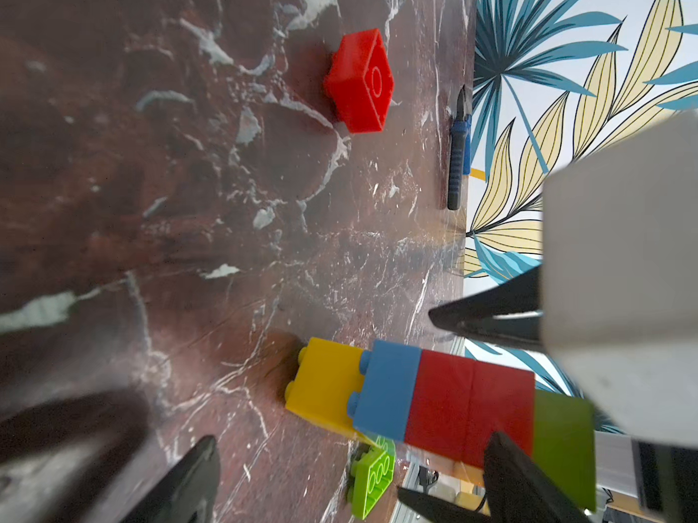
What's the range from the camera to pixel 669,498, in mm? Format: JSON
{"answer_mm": 85}
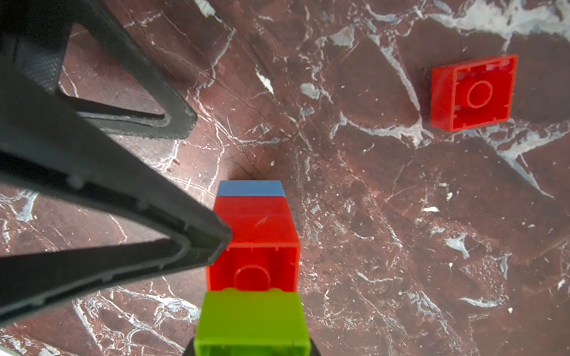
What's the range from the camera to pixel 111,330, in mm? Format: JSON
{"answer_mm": 211}
